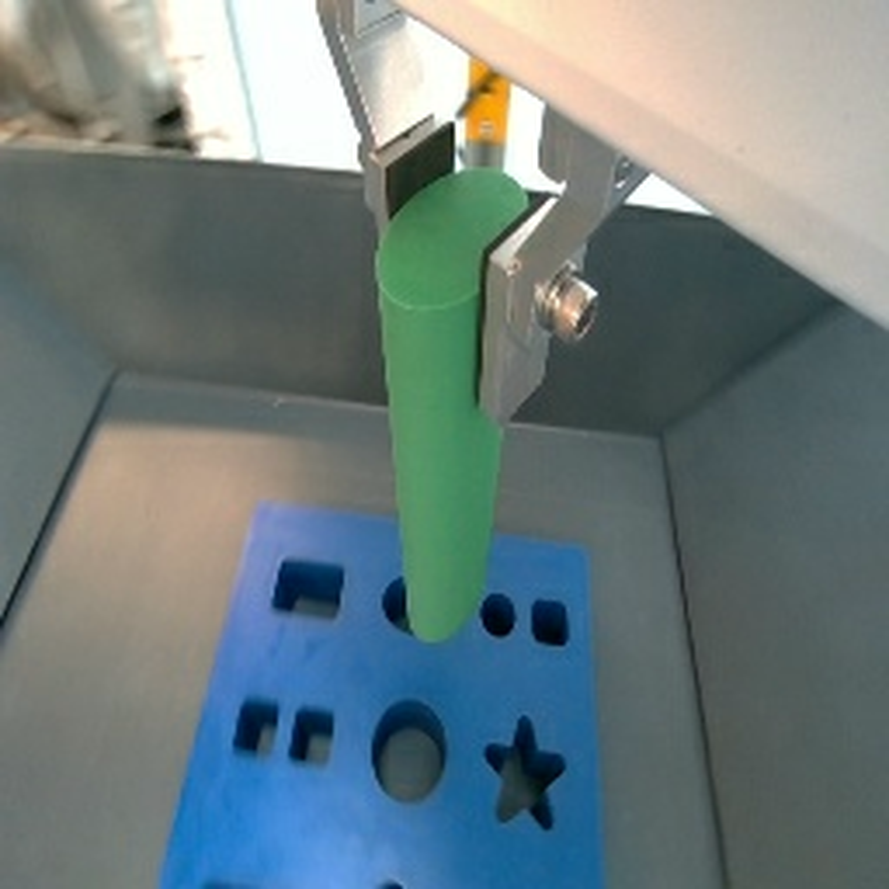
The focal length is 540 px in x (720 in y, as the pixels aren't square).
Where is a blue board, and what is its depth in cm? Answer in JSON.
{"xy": [293, 779], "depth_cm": 29.8}
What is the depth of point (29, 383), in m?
0.431
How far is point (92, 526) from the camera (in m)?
0.417
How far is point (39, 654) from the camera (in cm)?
37.3
